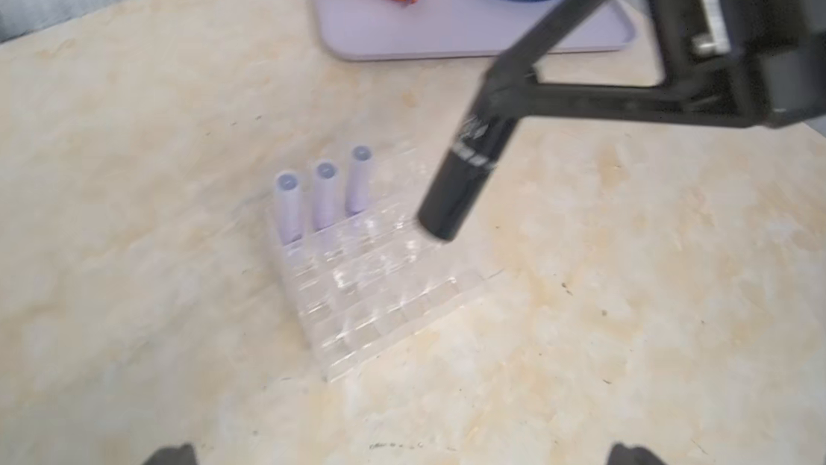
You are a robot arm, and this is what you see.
Q: in the gripper's frame, how should the end effector translate to align with the black lipstick at pixel <462, 182>? A rough figure will do. Reply in plain English.
=> 0.03 m right and 0.00 m up should do it.
